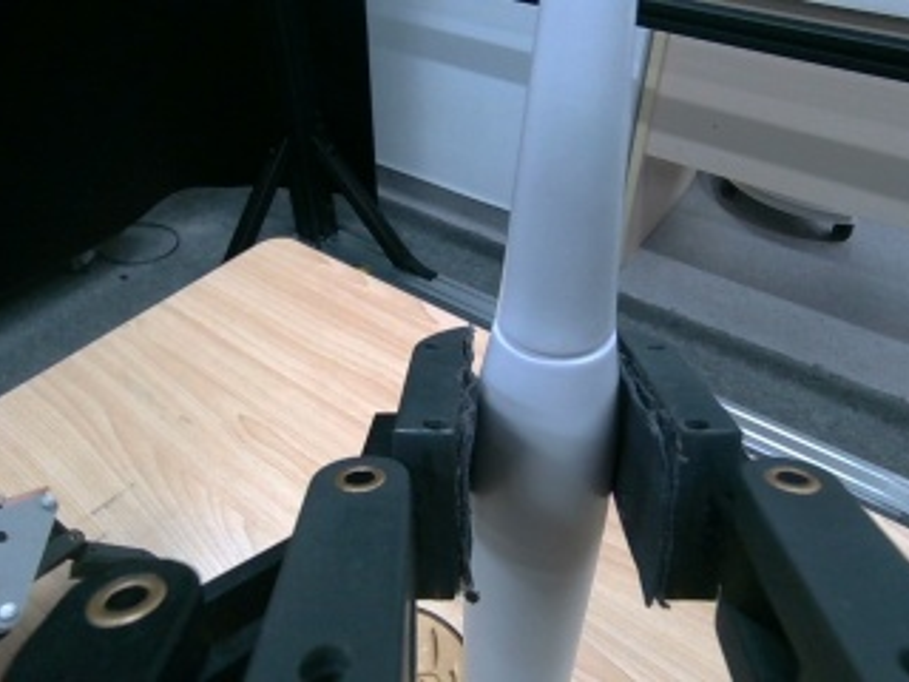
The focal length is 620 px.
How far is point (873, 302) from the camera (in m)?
1.48
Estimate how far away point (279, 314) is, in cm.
52.9
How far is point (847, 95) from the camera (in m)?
1.07
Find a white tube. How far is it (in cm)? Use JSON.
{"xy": [549, 373], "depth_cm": 8.3}
